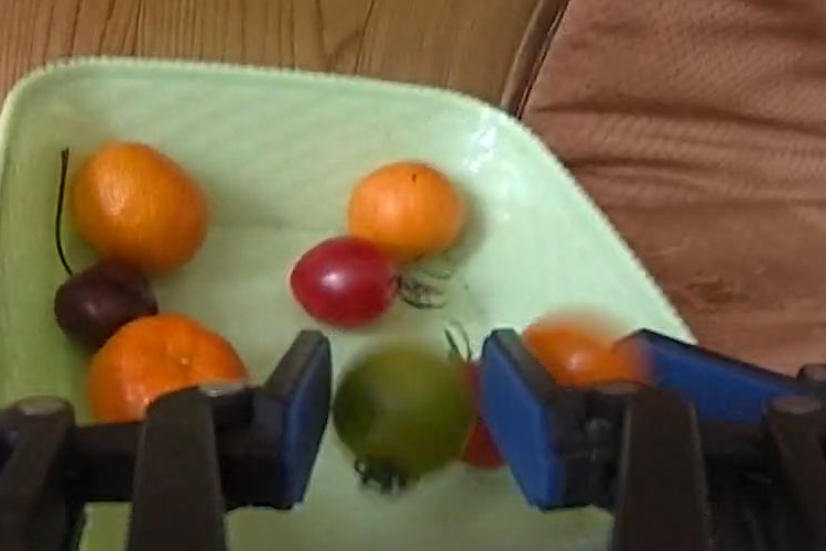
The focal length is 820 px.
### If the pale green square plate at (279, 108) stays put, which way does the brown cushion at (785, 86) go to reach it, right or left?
Left.

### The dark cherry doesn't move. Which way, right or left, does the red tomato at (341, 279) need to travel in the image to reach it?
Left.

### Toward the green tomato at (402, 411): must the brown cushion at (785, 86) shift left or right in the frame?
Left.

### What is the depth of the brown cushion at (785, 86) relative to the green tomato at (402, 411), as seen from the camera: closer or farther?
Farther.

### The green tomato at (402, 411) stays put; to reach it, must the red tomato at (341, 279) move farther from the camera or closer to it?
Closer.

